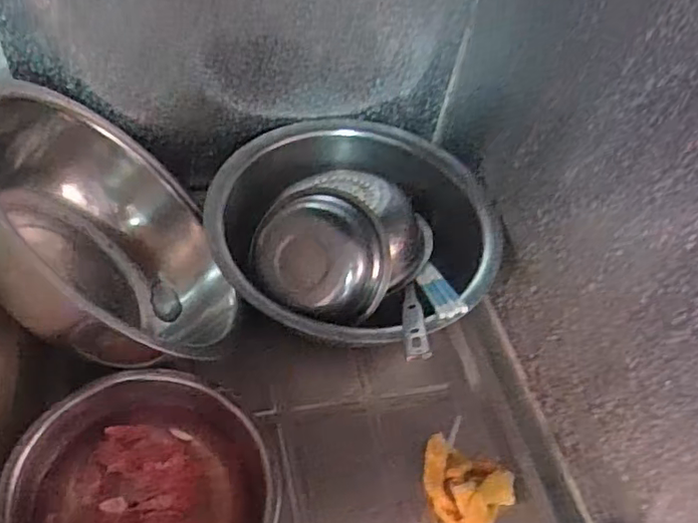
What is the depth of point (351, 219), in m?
0.646
